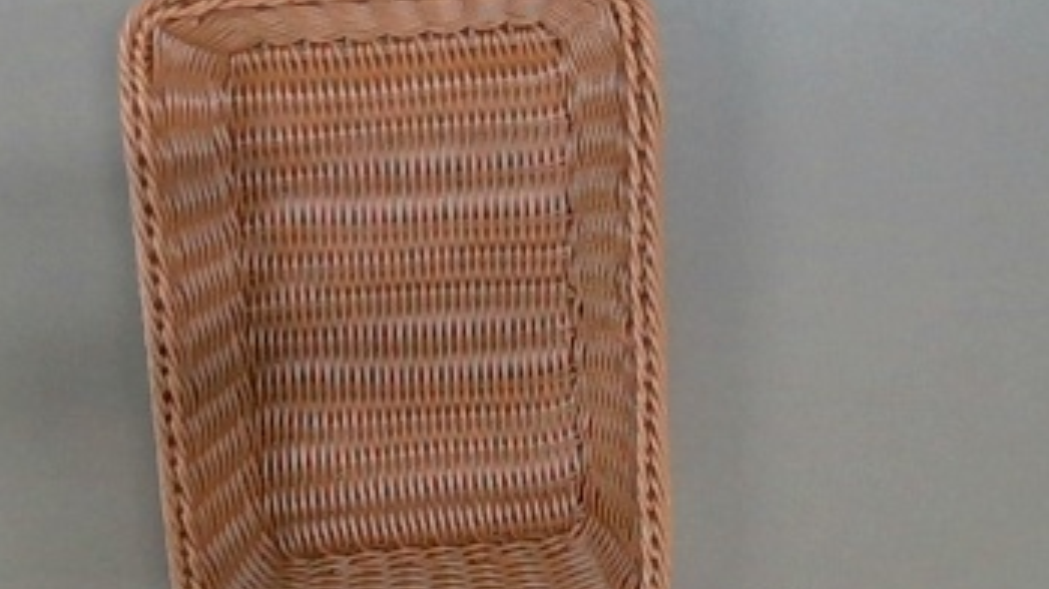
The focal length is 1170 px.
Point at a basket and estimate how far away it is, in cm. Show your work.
Location: (398, 305)
Edges: (149, 330), (662, 302)
Apparent size = sqrt((662 - 149)^2 + (330 - 302)^2) = 514 px
True size ≈ 24.1 cm
Depth = focal length * true size / apparent size = 1170 * 24.1 / 514 = 54.9 cm
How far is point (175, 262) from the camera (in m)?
0.552
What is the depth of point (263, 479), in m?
0.616
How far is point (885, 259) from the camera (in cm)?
59.1
